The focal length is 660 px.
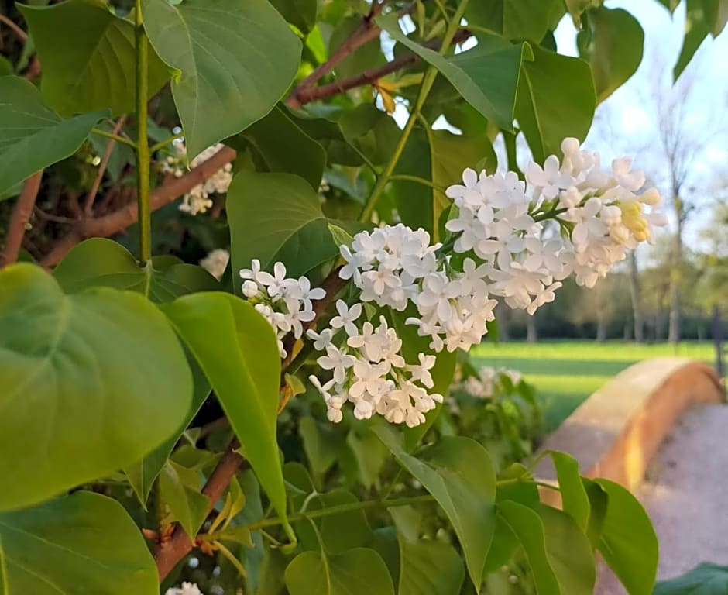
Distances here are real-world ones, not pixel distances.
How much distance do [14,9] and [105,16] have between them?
1.29 ft

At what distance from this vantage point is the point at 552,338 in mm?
1893

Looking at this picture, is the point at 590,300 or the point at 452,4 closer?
the point at 452,4

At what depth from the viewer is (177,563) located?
30cm

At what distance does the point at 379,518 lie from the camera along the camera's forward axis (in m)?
0.59

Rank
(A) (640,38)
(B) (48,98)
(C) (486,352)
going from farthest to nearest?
(C) (486,352), (A) (640,38), (B) (48,98)

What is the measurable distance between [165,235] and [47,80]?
317 millimetres

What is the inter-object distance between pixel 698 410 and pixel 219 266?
71.8 inches

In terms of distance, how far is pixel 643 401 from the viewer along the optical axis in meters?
1.42

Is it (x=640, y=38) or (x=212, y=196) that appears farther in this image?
(x=212, y=196)

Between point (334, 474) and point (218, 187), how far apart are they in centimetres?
37

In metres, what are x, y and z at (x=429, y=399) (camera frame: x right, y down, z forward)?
(0.02, 0.04, 0.23)

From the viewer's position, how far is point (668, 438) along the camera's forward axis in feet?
5.33

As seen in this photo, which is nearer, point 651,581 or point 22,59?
point 651,581

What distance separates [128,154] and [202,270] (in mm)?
291

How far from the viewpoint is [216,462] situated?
0.32 meters

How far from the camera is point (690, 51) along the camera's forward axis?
1.23 feet

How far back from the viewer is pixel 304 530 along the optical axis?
301 millimetres

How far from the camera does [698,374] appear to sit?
2.05 m

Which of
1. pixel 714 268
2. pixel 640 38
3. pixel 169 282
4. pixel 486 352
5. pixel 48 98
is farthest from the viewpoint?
pixel 714 268

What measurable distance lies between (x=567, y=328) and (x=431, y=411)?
1.69 m

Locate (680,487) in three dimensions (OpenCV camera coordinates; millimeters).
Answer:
(631, 379, 1317)

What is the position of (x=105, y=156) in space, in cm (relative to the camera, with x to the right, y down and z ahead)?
(-17, -10, 45)
